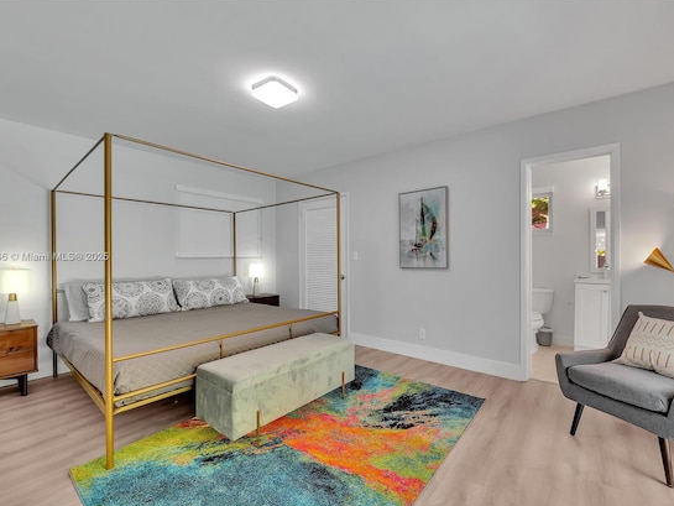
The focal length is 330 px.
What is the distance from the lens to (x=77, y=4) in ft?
5.75

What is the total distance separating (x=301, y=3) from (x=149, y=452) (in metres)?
2.71

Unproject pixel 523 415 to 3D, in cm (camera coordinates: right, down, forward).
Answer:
(142, 123, 244)

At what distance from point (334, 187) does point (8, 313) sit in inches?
144

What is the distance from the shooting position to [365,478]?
179cm

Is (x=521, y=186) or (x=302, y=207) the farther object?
(x=302, y=207)

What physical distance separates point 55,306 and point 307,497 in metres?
3.17

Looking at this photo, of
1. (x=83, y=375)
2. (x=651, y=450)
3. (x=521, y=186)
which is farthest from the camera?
(x=521, y=186)

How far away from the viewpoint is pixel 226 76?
240cm

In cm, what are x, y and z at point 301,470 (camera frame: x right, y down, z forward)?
(-20, 124, 187)

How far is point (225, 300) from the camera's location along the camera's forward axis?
13.5 feet

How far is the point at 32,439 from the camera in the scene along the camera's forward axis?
2224 mm

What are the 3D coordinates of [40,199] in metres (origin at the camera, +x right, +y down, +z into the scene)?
(-2.93, -0.52, 3.36)

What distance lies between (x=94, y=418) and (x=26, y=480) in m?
0.68

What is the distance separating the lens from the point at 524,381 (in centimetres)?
306

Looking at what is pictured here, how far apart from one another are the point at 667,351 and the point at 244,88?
3335 mm

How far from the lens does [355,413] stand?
2.51m

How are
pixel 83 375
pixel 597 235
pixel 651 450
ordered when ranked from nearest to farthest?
pixel 651 450
pixel 83 375
pixel 597 235

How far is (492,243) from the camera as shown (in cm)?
331

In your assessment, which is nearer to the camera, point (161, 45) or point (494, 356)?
point (161, 45)

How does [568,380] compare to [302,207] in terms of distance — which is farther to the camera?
[302,207]

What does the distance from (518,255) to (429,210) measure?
1066mm

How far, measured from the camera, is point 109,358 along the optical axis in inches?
72.7
